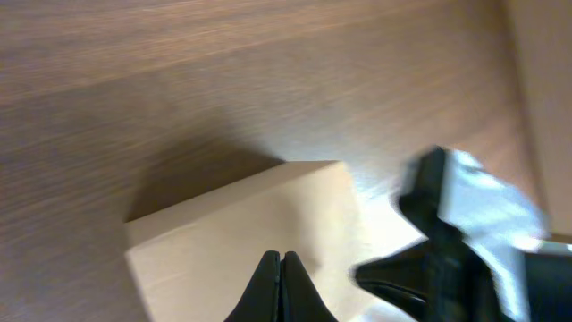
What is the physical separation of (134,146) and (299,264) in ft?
0.832

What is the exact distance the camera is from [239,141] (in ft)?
1.094

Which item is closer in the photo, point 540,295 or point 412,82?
point 540,295

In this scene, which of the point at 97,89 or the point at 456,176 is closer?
the point at 456,176

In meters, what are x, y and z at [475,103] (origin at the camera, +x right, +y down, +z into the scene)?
(0.387, -0.121, 0.594)

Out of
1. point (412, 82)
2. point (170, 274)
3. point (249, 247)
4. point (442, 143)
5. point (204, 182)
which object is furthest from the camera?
point (442, 143)

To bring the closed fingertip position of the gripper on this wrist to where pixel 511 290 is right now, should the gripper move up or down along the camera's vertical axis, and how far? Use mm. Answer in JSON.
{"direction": "down", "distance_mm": 31}

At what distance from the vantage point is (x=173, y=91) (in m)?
0.298

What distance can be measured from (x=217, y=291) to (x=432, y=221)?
160mm

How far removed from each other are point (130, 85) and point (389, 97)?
0.365m

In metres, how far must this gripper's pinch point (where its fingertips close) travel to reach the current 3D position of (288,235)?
0.154

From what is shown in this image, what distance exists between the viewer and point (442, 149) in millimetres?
151

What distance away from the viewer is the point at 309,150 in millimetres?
382

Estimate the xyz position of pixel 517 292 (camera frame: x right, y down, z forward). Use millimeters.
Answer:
(115, 66, 144)

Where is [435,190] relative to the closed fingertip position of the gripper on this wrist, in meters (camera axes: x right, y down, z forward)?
(0.068, -0.021, 0.035)

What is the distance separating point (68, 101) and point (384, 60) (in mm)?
418

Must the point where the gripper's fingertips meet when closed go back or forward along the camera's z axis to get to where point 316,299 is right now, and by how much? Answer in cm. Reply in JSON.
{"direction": "back", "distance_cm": 3.4}

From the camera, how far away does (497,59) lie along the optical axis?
0.647 metres

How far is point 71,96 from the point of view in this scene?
0.835 ft

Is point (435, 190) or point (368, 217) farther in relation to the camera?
point (368, 217)

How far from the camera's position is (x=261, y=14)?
13.77 inches

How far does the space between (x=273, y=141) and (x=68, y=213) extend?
0.214 m

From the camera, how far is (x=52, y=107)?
0.247 meters

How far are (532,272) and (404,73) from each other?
39.7 cm

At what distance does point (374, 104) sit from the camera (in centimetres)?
44.4

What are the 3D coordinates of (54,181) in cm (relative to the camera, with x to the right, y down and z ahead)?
(-20.1, 1.7, 24.7)

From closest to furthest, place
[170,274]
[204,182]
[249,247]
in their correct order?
[170,274] → [249,247] → [204,182]
